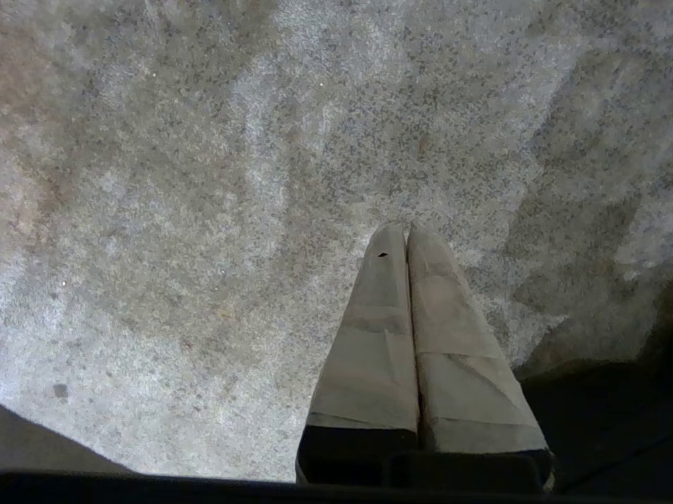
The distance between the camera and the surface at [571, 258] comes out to 0.428m.
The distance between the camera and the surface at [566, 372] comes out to 0.478m.
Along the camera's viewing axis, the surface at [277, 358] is 0.511m out.
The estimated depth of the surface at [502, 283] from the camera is 0.446m.
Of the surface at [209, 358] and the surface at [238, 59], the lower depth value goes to the surface at [238, 59].
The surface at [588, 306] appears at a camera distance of 0.445m.
